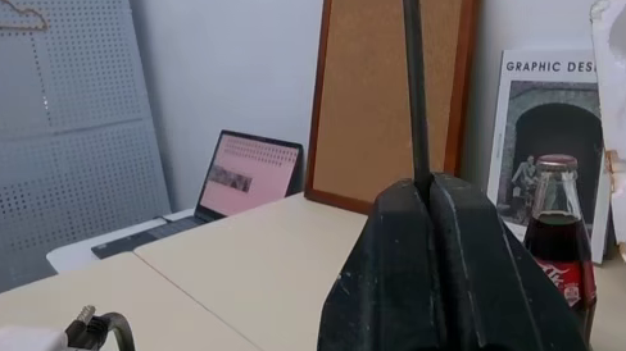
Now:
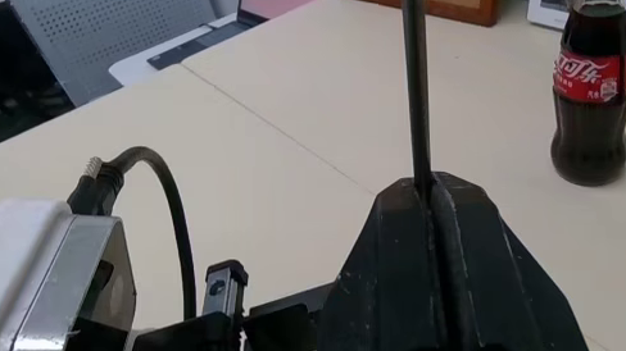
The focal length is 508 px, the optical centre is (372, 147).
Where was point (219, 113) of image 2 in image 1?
[168, 305]
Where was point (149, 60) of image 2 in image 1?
[93, 248]
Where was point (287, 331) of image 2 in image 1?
out of view
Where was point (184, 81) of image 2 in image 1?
[132, 269]
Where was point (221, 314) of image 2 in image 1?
out of view
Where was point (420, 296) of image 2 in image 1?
on the gripper
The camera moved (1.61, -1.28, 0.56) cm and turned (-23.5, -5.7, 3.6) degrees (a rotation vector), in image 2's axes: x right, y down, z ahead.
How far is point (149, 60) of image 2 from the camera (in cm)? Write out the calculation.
Same point in image 1: (93, 248)
Lens distortion: small
Without the rotation = (93, 248) rotated by (23.5, 5.7, -3.6) degrees = (157, 52)
Disparity in x = 157 - 149 = 8 px, too small to triangulate
Estimated depth ~ 117.0 cm
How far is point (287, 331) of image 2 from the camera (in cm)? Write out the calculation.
Same point in image 1: out of view, so can't triangulate
Estimated depth ~ 16.5 cm
